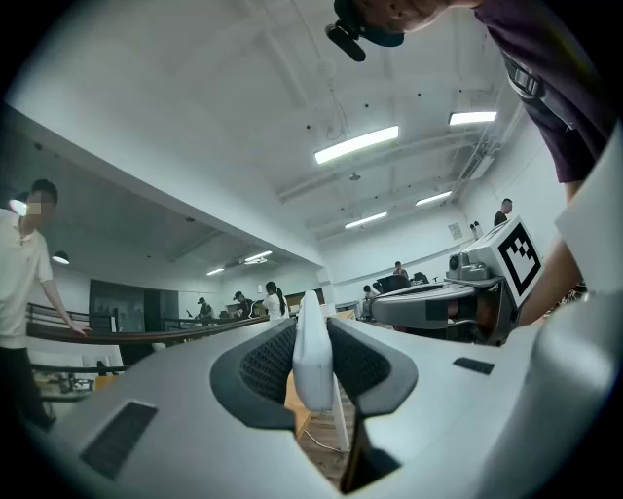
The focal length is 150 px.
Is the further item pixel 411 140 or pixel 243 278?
pixel 243 278

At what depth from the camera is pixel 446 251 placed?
15.269ft

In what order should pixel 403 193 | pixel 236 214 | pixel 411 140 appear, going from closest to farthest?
1. pixel 236 214
2. pixel 411 140
3. pixel 403 193

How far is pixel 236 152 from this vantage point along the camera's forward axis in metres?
2.18

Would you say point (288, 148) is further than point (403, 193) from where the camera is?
No

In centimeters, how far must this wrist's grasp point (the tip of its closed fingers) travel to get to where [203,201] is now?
192.7

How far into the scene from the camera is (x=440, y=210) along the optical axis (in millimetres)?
4867

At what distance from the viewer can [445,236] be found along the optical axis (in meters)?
4.68

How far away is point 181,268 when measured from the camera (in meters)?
5.04

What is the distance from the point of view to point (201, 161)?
1463 mm

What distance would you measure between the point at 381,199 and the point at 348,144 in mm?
3187

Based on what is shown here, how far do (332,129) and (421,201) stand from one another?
375.1cm

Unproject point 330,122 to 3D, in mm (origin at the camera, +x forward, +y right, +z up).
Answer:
(2081, 316, 2178)

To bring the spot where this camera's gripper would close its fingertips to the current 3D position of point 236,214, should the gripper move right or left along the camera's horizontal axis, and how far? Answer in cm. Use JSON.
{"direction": "left", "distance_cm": 109.0}

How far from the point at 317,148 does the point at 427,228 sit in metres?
5.19

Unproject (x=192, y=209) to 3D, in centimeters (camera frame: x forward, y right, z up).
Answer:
(131.2, -130.2, 42.4)

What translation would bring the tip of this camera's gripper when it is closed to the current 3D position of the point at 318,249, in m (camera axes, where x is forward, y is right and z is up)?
(5.575, 0.248, 0.017)

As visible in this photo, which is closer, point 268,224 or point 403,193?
point 268,224

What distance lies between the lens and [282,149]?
8.016ft

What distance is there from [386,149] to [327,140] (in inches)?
54.54

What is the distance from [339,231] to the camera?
5546 mm

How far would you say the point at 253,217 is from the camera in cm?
231.0

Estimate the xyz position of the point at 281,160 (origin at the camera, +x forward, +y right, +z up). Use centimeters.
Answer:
(265.9, -60.7, 175.6)

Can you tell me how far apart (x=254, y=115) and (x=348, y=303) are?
5540 mm

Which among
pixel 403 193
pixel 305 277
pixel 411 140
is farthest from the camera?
pixel 305 277

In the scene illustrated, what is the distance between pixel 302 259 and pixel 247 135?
10.263 ft

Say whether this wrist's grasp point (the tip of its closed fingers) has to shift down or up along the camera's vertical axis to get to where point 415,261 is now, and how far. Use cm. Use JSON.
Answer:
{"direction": "down", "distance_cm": 47.0}
